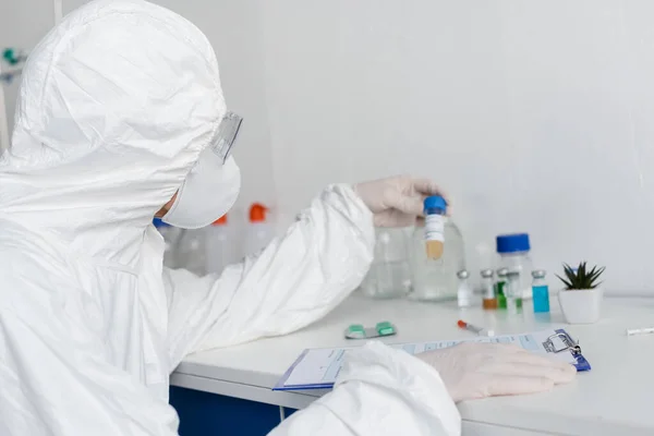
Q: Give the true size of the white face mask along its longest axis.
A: 14.7 cm
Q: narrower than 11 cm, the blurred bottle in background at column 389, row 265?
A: yep
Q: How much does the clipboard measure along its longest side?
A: 31.2 cm
